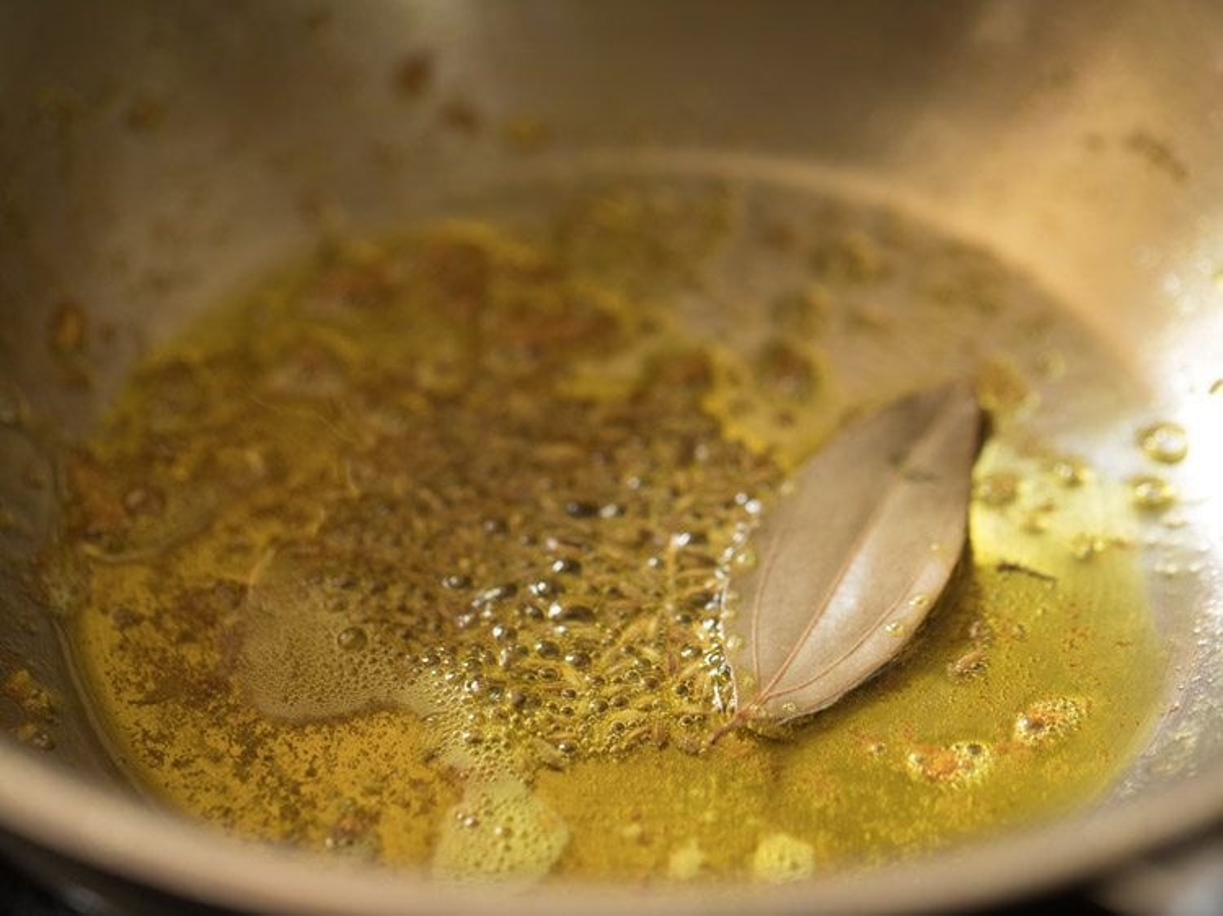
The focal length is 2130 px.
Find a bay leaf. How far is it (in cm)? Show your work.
Position in the image: (852, 556)
Edges: (715, 735), (962, 383)
Size in pixels = sqrt((962 - 715)^2 + (735 - 383)^2) = 430 px
True size ≈ 5.8 cm
Depth = focal length * true size / size in pixels = 2130 * 5.8 / 430 = 28.7 cm
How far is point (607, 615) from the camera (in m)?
0.280
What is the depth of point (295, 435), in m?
0.308
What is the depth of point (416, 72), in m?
0.352
